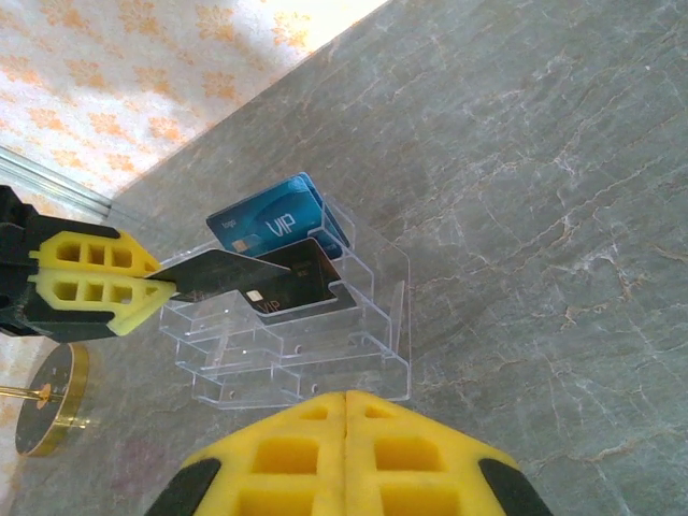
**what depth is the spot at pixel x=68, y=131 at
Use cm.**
I'd estimate 69 cm.

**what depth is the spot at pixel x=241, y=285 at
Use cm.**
I'd estimate 24 cm.

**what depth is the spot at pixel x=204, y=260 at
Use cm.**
I'd estimate 21 cm.

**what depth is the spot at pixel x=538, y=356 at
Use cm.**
I'd estimate 23 cm.

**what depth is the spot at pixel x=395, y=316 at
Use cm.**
I'd estimate 30 cm.

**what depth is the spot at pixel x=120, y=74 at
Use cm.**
I'd estimate 59 cm.

